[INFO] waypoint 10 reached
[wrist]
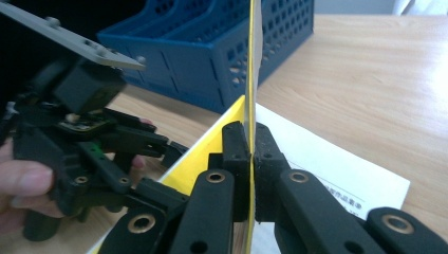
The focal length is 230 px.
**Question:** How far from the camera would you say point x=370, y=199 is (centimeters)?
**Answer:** Approx. 16.8cm.

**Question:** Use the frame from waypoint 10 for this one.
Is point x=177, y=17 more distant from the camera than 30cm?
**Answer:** Yes.

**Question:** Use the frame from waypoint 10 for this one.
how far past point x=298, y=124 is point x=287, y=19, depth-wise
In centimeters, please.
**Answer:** Approx. 8.2cm.

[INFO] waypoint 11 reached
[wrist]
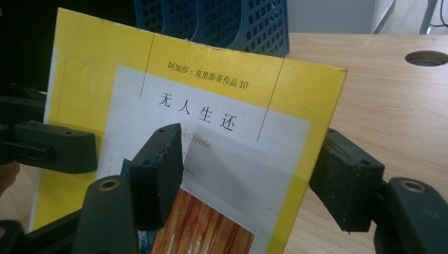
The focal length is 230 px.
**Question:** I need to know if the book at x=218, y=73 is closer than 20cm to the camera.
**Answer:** Yes.

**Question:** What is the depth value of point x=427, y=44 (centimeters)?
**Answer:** Approx. 36.1cm.

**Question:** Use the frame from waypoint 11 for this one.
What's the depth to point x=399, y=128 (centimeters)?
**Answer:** Approx. 24.8cm.

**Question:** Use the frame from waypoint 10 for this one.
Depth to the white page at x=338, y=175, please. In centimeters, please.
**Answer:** Approx. 18.6cm.

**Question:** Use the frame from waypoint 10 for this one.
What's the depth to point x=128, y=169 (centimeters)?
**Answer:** Approx. 20.8cm.

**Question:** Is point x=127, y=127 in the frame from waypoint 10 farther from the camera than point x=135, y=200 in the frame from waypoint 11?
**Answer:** Yes.

